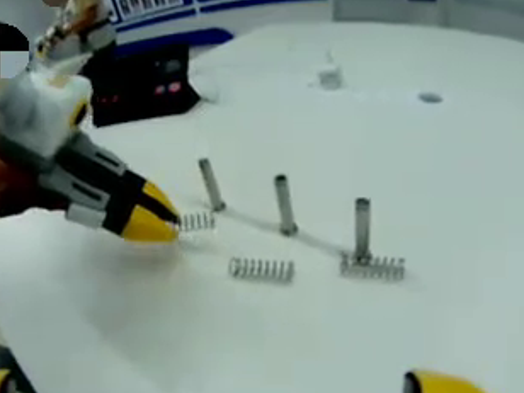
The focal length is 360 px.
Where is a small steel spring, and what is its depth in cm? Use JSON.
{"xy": [242, 266], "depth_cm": 29.8}
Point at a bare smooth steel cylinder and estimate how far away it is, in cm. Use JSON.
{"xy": [279, 181], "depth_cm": 28.5}
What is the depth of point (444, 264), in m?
0.24
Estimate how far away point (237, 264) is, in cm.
29.8
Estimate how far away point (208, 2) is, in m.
2.58
